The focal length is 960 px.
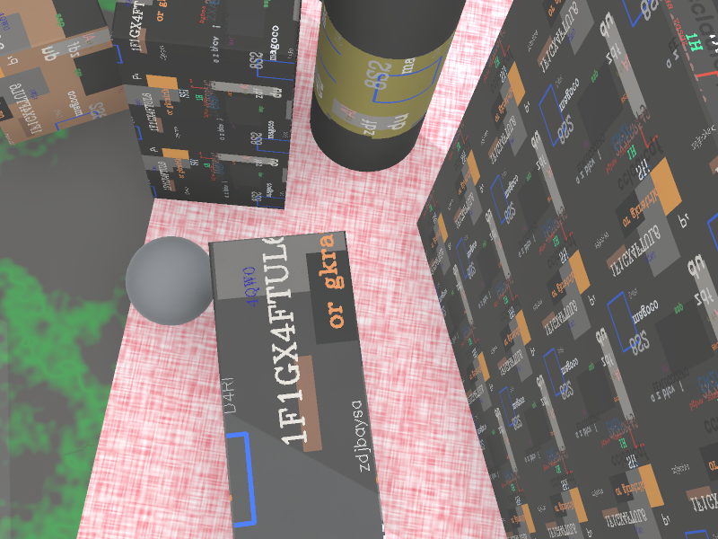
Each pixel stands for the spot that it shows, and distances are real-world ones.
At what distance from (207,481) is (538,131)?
0.784 feet

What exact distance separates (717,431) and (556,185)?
3.93 inches

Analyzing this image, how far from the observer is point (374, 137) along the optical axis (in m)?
0.474

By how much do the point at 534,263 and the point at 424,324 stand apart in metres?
0.150

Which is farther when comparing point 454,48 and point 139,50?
point 454,48

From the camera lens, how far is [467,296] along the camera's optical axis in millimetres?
440

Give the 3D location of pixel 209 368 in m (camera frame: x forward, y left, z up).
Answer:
(0.471, 0.073, -0.049)

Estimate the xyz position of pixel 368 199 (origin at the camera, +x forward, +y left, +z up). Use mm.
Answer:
(508, -5, 37)

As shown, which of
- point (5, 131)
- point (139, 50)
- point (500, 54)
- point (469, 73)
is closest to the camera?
point (500, 54)

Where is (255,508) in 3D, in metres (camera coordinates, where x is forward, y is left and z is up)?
(0.362, 0.039, -0.090)

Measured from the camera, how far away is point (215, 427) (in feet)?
1.517

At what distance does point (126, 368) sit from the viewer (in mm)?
467

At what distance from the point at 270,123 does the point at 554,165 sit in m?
0.144

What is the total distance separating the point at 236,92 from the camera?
15.17 inches

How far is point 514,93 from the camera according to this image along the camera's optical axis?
330 mm

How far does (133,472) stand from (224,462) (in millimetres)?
43

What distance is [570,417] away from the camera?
342 mm

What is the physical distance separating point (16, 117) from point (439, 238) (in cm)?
21.6

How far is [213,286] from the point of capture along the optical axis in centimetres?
38.8

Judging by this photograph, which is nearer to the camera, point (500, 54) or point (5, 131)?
point (500, 54)

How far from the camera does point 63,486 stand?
1.467 ft

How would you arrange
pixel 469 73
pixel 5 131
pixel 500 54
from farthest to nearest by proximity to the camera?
pixel 469 73 → pixel 5 131 → pixel 500 54

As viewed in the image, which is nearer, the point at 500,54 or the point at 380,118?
the point at 500,54
